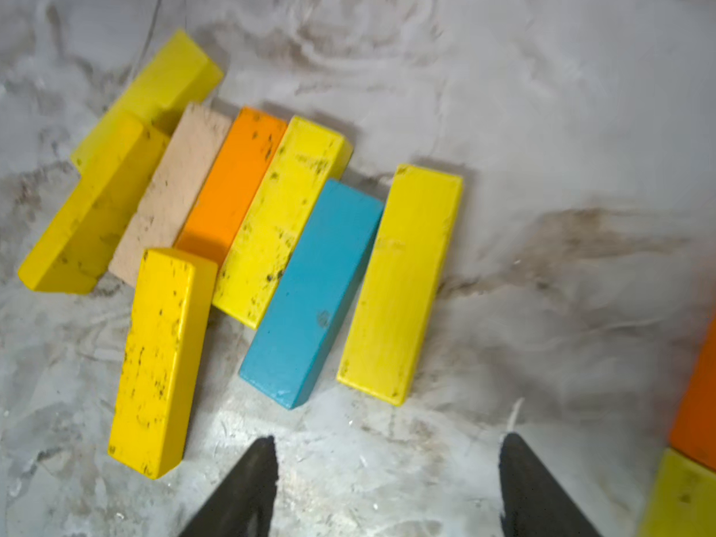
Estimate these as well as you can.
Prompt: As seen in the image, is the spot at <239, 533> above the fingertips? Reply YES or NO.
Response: NO.

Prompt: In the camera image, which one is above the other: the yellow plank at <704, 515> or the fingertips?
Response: The fingertips appear above the yellow plank at <704, 515> in the camera image.

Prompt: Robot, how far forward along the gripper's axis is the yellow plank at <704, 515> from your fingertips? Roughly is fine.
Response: Something like 1 cm.

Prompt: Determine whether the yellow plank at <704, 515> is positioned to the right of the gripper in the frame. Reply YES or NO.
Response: YES

